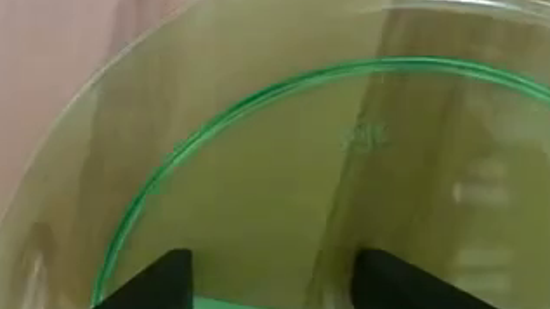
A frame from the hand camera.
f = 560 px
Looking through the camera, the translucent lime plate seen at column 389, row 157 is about 10.6 cm away.
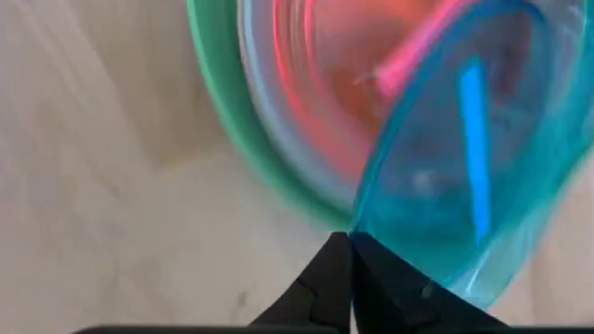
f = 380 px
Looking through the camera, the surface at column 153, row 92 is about 19.9 cm away.
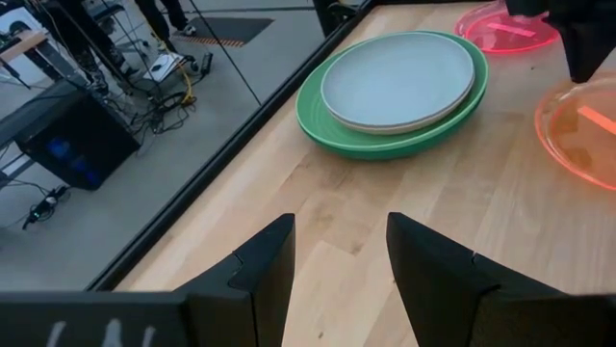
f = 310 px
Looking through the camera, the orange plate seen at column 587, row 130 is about 34.0 cm away.
